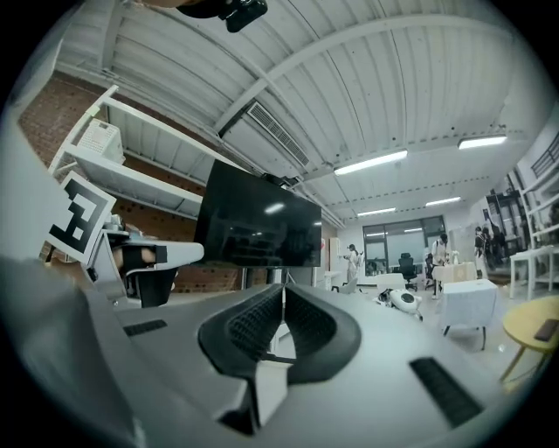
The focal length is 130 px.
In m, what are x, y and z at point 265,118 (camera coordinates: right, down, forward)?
(-0.219, -1.287, 1.407)

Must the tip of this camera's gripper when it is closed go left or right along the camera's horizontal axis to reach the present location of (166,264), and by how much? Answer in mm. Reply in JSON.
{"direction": "left", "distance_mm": 113}

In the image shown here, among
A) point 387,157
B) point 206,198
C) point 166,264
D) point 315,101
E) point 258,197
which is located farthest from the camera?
point 387,157

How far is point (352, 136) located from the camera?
178.9 cm

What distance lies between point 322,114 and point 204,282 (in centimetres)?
266.3

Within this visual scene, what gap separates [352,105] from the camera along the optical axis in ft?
4.22

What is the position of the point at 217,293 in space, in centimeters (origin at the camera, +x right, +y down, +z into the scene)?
(-79.2, 87.7, 138.2)

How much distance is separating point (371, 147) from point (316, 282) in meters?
2.61

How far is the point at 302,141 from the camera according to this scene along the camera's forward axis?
2.03 metres

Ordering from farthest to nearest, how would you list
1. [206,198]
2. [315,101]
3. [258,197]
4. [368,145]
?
1. [368,145]
2. [315,101]
3. [258,197]
4. [206,198]

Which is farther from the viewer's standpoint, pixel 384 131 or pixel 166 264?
pixel 384 131

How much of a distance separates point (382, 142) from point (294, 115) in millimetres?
1538

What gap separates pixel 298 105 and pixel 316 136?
0.62 m

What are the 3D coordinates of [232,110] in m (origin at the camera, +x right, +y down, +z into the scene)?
(-0.626, -1.389, 1.316)

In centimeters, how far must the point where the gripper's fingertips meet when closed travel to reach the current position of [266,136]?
203.6

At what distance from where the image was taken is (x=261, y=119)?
54.93 inches

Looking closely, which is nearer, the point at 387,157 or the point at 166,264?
the point at 166,264

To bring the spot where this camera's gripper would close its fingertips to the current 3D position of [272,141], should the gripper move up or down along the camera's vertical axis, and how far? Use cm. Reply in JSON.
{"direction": "up", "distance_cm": 122.6}

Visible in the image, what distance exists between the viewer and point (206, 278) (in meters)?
1.37

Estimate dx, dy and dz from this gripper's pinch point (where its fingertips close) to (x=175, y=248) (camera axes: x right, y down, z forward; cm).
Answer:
(-10.9, -2.4, 1.3)

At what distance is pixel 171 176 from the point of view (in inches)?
47.14

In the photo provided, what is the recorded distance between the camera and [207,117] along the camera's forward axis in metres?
1.55

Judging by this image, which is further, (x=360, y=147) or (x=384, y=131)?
(x=360, y=147)

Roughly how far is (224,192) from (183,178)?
0.95 m

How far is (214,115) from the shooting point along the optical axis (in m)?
1.53

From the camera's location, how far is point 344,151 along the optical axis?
2123 millimetres

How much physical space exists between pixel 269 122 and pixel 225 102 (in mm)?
708
